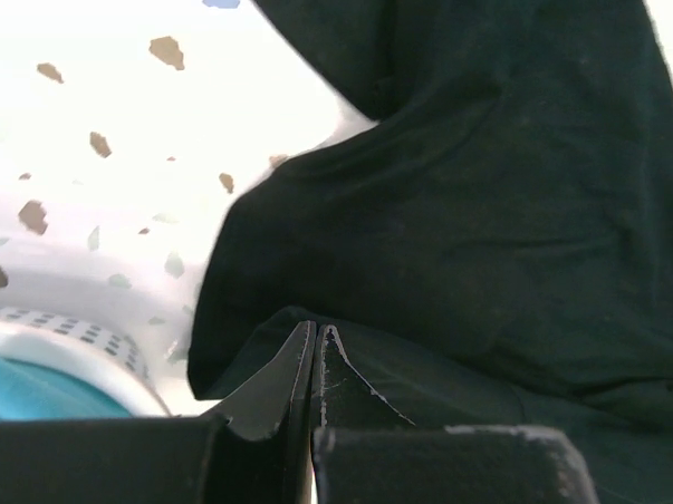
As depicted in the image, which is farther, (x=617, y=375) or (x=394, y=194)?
(x=617, y=375)

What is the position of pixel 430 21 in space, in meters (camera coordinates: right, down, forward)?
(0.053, -0.130, 0.245)

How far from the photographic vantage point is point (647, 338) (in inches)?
13.60

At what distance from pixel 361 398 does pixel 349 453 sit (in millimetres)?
54

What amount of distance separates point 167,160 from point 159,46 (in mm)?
56

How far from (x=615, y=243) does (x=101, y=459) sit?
0.37 meters

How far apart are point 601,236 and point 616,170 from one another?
0.05 m

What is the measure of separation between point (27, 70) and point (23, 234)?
0.08 meters

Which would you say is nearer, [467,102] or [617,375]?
[467,102]

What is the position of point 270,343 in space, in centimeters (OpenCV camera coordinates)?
(-3.9, 5.5, 26.0)

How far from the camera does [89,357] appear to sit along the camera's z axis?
0.16m

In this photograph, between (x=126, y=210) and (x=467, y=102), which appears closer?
(x=126, y=210)

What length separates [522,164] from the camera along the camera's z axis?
0.943ft

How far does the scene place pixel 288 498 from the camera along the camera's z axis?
0.06 metres

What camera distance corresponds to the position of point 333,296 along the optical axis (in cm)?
27.4

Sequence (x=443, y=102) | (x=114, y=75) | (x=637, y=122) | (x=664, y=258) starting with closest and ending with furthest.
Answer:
(x=114, y=75) → (x=443, y=102) → (x=637, y=122) → (x=664, y=258)

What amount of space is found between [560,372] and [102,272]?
1.064 feet

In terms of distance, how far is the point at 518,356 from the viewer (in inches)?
12.50

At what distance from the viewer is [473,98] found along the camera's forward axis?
0.27 m

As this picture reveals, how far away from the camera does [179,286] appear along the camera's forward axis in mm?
248

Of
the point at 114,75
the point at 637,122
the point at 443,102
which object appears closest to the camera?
the point at 114,75

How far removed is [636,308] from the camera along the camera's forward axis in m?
0.34

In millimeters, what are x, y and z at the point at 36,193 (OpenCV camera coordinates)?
(-152, -30, 220)
